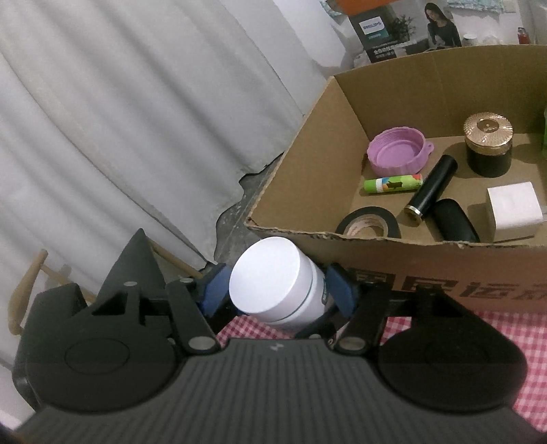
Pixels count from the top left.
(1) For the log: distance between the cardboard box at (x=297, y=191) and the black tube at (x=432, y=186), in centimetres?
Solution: 13.8 cm
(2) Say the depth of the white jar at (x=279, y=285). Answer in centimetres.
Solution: 10.8 cm
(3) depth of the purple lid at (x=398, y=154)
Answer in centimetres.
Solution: 28.1 cm
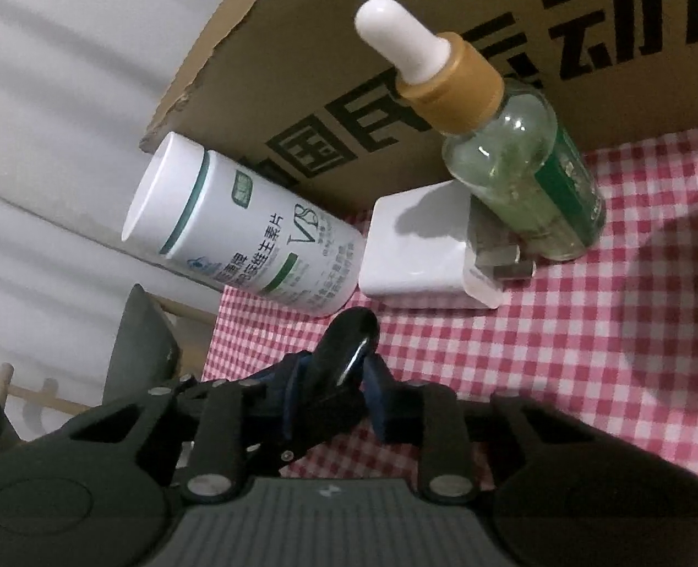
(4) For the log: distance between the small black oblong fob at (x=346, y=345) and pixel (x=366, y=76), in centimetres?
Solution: 9.6 cm
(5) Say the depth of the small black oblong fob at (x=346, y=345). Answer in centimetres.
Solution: 13.8 cm
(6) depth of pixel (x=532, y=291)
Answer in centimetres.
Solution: 17.1 cm
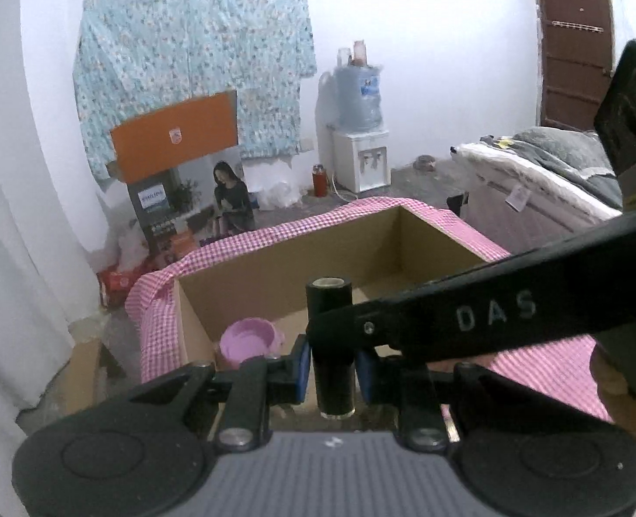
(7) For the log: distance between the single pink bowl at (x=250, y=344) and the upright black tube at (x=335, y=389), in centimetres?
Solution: 27.6 cm
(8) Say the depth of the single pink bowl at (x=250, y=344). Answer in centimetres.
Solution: 39.1 cm
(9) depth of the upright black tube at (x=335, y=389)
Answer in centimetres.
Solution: 13.5 cm
